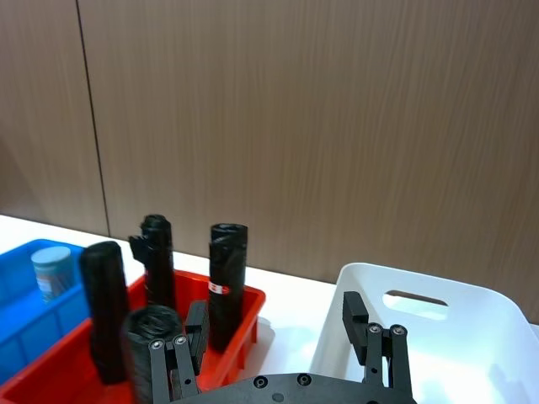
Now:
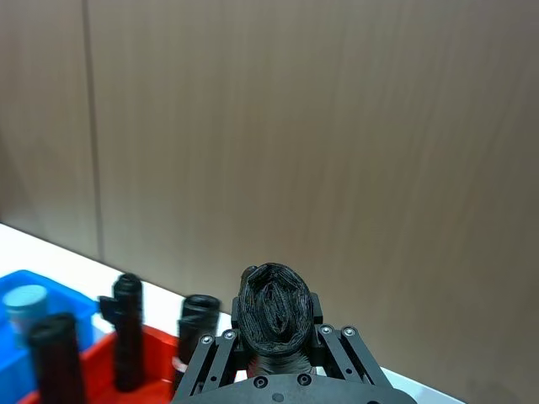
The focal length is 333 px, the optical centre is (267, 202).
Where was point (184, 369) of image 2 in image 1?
[220, 291]
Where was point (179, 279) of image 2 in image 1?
[190, 239]
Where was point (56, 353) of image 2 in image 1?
[107, 272]
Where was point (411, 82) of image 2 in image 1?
[393, 16]
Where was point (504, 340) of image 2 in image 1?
[493, 242]
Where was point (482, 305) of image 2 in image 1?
[473, 214]
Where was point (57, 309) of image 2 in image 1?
hidden
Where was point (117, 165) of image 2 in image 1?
[118, 134]
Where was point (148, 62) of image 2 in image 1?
[143, 27]
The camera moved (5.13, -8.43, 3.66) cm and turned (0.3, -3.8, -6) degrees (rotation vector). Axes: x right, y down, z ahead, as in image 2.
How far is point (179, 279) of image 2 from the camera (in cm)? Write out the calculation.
Match in image 1: (190, 239)
Lens distortion: small
Corrected for the turn = (190, 239) rotated by (-0.3, 3.8, 6) degrees = (209, 233)
Shift in y = 233 − 279 = -46 px
Pixels from centre = 233 − 202 = 31 px
Depth = (focal length × move down − pixels from centre × move ahead) ÷ shift = (333 × (-8.43) − 31 × 3.66) ÷ (-46) = (-2807.19 − 113.46) ÷ (-46) = -2920.65 ÷ (-46) = 63.5 cm
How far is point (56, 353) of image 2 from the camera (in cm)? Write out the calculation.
Match in image 1: (107, 272)
Lens distortion: small
Corrected for the turn = (107, 272) rotated by (-0.3, 3.8, 6) degrees = (127, 256)
Shift in y = 256 − 353 = -97 px
Pixels from centre = 256 − 202 = 54 px
Depth = (focal length × move down − pixels from centre × move ahead) ÷ shift = (333 × (-8.43) − 54 × 3.66) ÷ (-97) = (-2807.19 − 197.64) ÷ (-97) = -3004.83 ÷ (-97) = 31.0 cm
